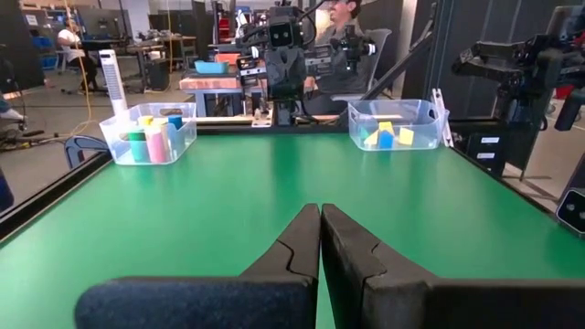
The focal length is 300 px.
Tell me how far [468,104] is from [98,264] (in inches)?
115.57

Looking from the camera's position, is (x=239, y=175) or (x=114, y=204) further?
(x=239, y=175)

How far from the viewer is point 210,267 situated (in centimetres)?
32.8

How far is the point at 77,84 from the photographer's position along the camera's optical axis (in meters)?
4.619

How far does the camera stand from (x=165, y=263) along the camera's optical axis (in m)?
0.334

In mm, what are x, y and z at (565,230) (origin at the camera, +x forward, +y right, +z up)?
(378, 349, -82)

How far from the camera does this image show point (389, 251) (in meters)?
0.070

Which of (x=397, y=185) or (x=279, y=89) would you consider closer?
(x=397, y=185)

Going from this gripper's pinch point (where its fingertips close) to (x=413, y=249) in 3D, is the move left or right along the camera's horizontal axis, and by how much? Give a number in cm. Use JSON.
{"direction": "right", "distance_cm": 13.2}

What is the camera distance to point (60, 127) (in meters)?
3.351

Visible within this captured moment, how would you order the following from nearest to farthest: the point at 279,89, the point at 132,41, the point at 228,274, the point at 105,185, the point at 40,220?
the point at 228,274
the point at 40,220
the point at 105,185
the point at 279,89
the point at 132,41

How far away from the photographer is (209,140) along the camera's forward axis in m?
0.715

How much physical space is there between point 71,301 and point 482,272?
42.0 cm

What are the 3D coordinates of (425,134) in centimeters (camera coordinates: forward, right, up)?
(63.3, 28.1, 6.9)

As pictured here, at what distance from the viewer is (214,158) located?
610mm

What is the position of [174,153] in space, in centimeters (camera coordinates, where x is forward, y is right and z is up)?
(59.4, -24.2, 2.8)

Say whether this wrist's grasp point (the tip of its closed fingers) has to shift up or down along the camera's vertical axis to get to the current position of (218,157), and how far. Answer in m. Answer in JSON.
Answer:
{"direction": "up", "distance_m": 0.038}

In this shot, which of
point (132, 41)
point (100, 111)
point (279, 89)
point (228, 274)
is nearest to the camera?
point (228, 274)

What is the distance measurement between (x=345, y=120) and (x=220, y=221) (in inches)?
18.05

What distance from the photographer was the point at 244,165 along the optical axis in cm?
57.9

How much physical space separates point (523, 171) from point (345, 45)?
7.092 ft

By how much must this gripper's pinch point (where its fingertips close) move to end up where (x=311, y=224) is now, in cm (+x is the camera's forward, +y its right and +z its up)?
(-2.3, -0.5, 0.2)

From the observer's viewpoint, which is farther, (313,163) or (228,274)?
(313,163)

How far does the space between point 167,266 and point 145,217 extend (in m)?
0.118

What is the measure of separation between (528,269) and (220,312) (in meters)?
0.396

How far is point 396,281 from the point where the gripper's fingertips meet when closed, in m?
0.055

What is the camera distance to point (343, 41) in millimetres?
1726
